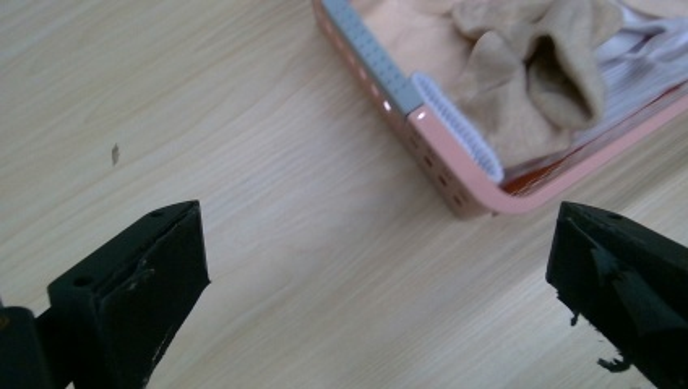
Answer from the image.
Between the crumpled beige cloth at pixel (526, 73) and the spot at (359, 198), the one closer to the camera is the crumpled beige cloth at pixel (526, 73).
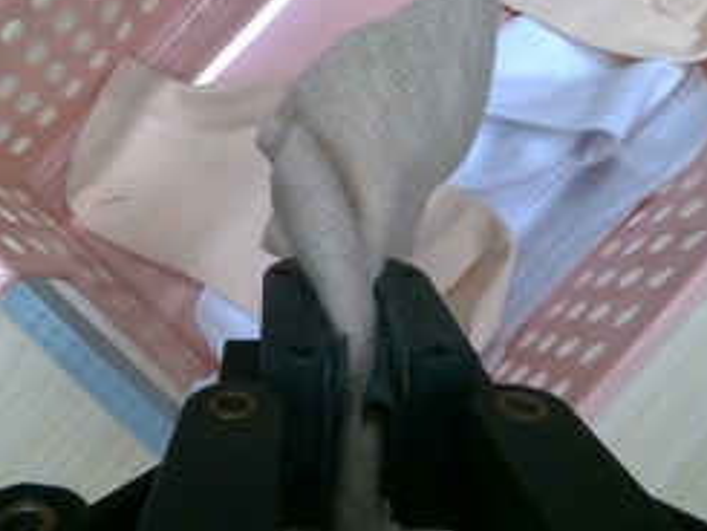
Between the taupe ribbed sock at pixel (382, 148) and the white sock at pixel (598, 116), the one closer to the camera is the taupe ribbed sock.
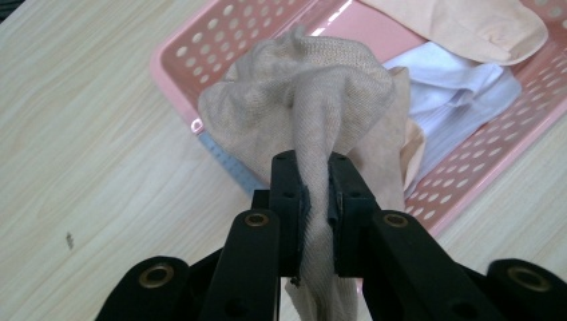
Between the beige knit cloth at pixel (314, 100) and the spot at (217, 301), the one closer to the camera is the spot at (217, 301).
